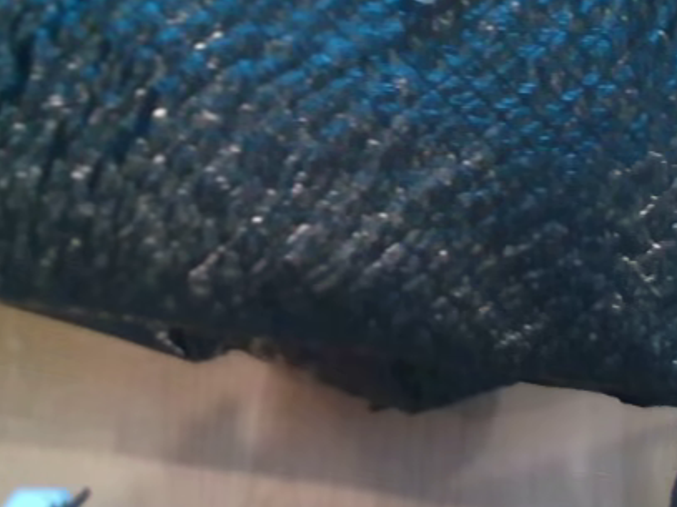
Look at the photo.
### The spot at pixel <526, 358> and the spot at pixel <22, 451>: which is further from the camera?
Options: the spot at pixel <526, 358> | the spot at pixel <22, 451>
the spot at pixel <22, 451>

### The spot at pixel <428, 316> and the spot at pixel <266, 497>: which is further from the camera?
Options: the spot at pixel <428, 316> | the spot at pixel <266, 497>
the spot at pixel <266, 497>

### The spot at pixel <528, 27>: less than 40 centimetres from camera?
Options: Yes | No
Yes

